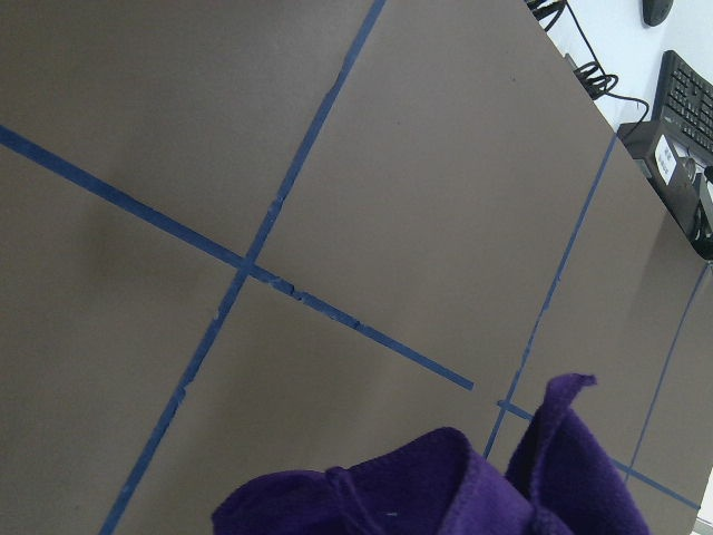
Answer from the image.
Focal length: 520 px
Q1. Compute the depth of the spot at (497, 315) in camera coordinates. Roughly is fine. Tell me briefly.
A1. Roughly 0.61 m.

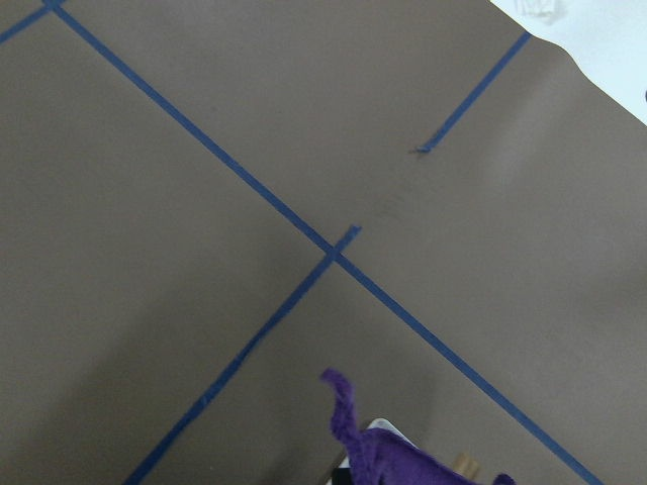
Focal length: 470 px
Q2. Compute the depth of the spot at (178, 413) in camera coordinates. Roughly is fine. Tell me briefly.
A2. Roughly 0.41 m.

